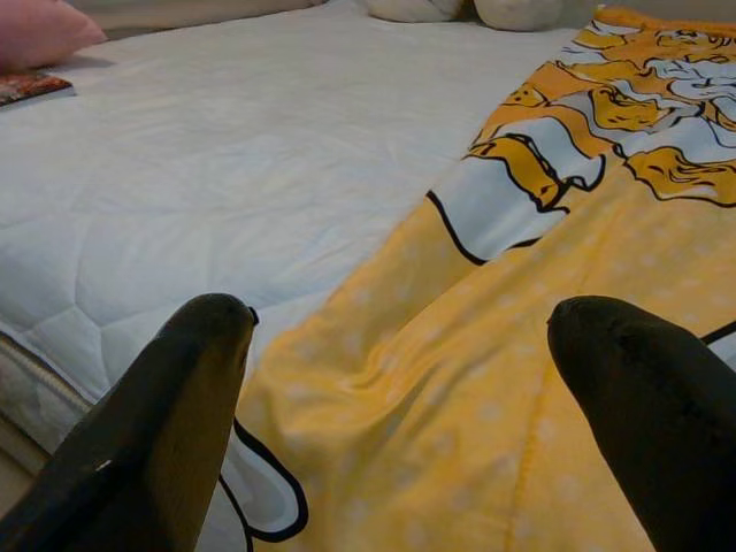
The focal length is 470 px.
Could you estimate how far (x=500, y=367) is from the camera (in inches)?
8.46

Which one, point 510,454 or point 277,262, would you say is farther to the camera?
point 277,262

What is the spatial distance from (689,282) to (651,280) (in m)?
0.022

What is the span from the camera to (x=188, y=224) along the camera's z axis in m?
0.380

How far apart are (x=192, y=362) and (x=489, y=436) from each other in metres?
0.160

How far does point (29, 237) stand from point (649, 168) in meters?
0.533

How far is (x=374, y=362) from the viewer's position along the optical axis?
22.6cm

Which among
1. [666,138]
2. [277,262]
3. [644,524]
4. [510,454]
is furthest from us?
[666,138]

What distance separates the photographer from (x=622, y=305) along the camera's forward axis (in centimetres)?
8.8

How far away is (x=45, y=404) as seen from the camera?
1.043 feet

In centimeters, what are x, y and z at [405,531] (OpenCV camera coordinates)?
(1.6, 10.7, 19.3)

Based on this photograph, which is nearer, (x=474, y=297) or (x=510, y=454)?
(x=510, y=454)

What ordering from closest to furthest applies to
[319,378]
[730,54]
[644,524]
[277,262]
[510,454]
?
[644,524]
[510,454]
[319,378]
[277,262]
[730,54]

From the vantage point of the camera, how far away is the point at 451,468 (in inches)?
7.73

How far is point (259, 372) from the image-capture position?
238 millimetres

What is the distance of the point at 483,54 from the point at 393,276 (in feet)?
2.453

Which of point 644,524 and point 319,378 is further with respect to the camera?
point 319,378

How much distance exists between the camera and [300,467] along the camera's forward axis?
21.3cm

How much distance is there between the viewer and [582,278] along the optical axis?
0.267 metres

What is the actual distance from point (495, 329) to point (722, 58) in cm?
87.8

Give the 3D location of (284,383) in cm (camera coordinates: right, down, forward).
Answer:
(-4.0, 5.3, 22.8)

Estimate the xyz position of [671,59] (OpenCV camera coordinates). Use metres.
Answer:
(0.522, -0.370, 0.788)

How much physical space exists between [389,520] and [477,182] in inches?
8.92
